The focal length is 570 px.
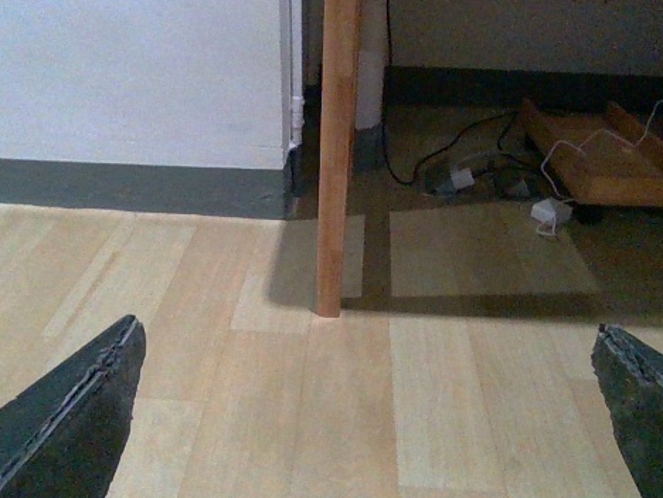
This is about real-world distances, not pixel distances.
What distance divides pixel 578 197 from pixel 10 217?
44.52 inches

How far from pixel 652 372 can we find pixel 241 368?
2.458 feet

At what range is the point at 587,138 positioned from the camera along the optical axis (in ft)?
4.352

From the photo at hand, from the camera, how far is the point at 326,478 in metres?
0.660

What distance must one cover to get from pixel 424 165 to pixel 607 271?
484mm

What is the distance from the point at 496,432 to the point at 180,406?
1.328ft

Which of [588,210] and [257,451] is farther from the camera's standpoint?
[588,210]

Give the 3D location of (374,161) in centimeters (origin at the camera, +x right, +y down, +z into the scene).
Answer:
(9.3, -19.1, 122.4)

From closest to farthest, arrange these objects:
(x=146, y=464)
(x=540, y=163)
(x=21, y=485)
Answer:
(x=21, y=485)
(x=146, y=464)
(x=540, y=163)

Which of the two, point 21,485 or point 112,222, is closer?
point 21,485

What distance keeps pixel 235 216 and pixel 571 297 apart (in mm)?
595

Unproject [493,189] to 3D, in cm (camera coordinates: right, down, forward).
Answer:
(36.5, -13.5, 127.8)

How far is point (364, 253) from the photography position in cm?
104.6

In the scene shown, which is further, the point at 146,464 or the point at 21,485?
the point at 146,464

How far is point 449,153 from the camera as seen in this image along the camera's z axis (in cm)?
140.9

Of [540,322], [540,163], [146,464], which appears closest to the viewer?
[146,464]

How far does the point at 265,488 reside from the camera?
64.9 cm

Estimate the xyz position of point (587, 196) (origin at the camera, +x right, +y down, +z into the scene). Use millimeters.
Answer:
(519, -107, 1153)

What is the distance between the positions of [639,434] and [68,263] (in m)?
1.026

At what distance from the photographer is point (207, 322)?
875 millimetres

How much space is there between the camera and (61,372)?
8.3 centimetres

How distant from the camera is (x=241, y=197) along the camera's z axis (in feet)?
3.226

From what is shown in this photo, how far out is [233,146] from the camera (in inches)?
35.60
